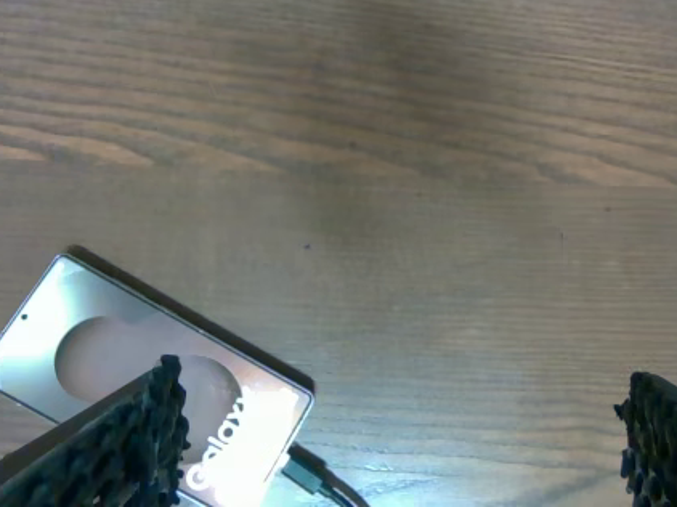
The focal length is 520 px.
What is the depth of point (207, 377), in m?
0.28
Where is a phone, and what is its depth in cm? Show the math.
Position in the image: (95, 328)
Edge pixels: (21, 306), (283, 461)
Span in the image = sqrt((283 - 21)^2 + (461 - 306)^2) = 304 px
Actual span ≈ 16.2 cm
Depth = focal length * actual span / span in the image = 520 * 16.2 / 304 = 27.7 cm
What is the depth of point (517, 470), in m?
0.31
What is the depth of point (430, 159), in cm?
33.5
